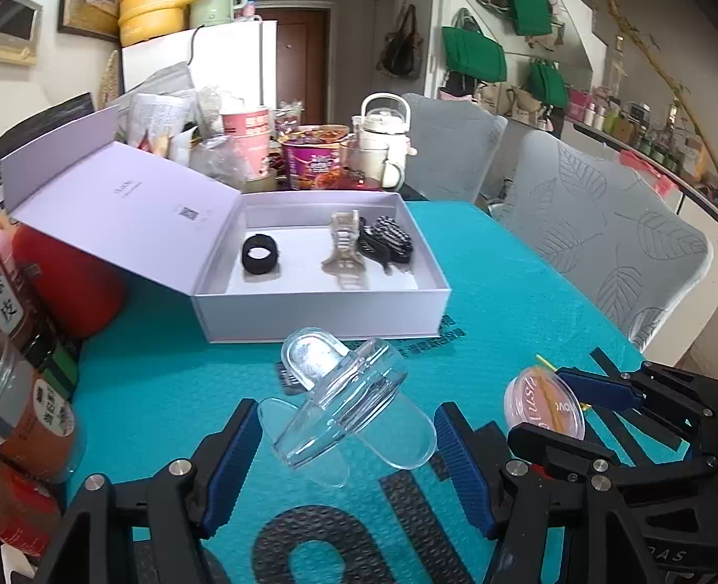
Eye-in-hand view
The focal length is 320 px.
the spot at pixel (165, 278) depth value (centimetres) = 22.8
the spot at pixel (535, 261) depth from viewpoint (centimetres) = 42.0
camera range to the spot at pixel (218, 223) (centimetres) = 32.1
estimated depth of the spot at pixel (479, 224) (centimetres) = 48.7
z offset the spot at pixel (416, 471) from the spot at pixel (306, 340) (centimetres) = 6.2
